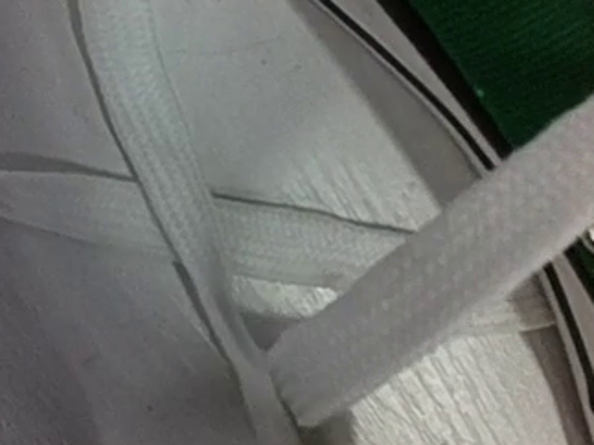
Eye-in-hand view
What depth does the camera see pixel <471, 181> at? Measure in millimetres. Digits only. Answer: 105
How much distance separates the camera from pixel <245, 57>? Measure in millimetres. Digits only. Answer: 95
the camera and pixel <293, 212> less than 200 millimeters apart? Answer: yes
Distance of pixel <0, 247> from the lens? Measure in millimetres. Digits only. Answer: 91
